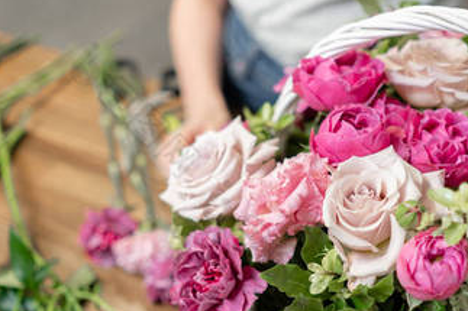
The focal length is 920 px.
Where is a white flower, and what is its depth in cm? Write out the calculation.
Position in the image: (373, 210)
Edge pixels: (349, 284), (393, 149)
Size in pixels = √((393 - 349)² + (284 - 149)²) = 142 px
Real size ≈ 8.2 cm
Distance = focal length × real size / size in pixels = 920 × 8.2 / 142 = 53.1 cm
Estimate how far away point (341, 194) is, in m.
0.532
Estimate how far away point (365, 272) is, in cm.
52.9
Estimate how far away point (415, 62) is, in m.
0.614
